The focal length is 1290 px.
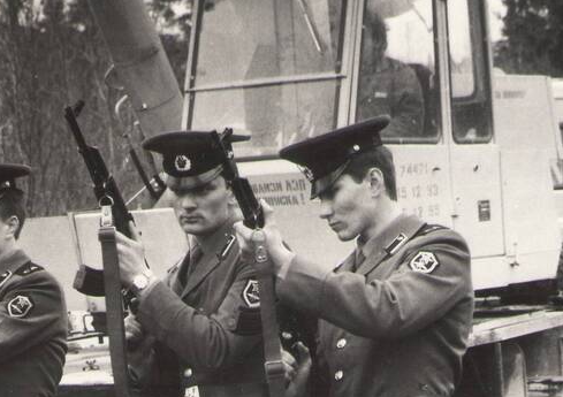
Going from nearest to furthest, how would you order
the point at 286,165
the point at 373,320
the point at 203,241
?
the point at 373,320 → the point at 203,241 → the point at 286,165

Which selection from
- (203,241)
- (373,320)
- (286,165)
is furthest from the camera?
(286,165)

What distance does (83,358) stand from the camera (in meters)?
5.61

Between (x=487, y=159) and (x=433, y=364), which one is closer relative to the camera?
(x=433, y=364)

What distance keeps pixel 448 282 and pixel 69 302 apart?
3.02 metres

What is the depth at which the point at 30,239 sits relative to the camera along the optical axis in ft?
19.1

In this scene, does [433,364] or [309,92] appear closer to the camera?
[433,364]

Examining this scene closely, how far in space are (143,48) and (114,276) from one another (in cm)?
291

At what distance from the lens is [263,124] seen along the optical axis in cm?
553

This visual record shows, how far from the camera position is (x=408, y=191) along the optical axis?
5418 millimetres

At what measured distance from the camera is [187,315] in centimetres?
340

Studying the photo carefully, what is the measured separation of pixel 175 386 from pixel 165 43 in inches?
165

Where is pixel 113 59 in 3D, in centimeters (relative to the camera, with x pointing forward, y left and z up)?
(622, 81, 67)

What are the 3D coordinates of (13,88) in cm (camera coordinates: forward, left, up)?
(828, 172, 71)

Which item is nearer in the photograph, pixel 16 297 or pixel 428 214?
pixel 16 297

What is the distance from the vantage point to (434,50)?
5.81 meters

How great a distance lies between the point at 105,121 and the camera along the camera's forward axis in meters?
9.12

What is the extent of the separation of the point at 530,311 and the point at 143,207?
82.9 inches

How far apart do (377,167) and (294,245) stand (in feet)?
5.74

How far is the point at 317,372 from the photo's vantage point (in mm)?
3526

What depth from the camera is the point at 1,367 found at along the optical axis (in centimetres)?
384

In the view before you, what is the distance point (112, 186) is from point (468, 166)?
2781mm

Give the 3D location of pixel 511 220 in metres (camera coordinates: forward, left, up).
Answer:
(6.28, -1.11, -0.11)
